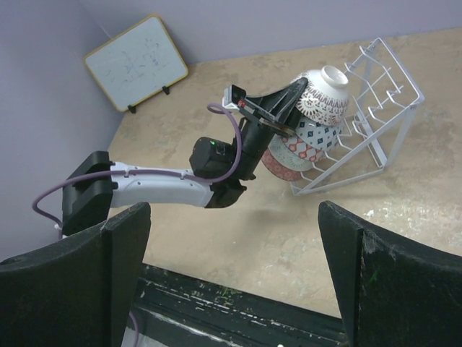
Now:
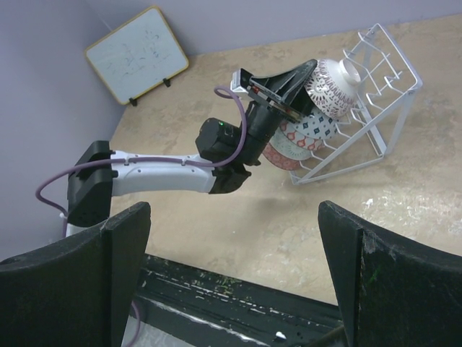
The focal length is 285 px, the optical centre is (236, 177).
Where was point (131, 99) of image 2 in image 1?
[129, 106]
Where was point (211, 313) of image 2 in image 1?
[211, 325]
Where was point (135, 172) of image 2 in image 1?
[135, 184]
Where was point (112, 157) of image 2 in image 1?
[111, 168]
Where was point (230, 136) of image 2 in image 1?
moved
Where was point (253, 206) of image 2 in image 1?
[254, 216]
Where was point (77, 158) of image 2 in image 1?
[75, 167]
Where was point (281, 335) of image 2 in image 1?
out of view
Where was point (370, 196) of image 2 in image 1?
[371, 207]
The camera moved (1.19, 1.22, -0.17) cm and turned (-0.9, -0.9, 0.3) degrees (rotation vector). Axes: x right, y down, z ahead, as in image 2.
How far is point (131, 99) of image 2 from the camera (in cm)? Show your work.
In image 1: (129, 106)
Lens distortion: small
Corrected for the turn = (129, 106) rotated by (0.9, 0.9, -0.3) degrees = (133, 102)
Shift in y = 102 − 99 = 3 px, too small to triangulate
Depth ≈ 102.9 cm
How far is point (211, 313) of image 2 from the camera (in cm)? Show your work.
In image 1: (211, 325)
Lens distortion: small
Corrected for the turn = (211, 325) rotated by (0.9, 0.9, -0.3) degrees = (216, 319)
Shift in y = 319 − 313 = 6 px, too small to triangulate
Depth ≈ 59.2 cm
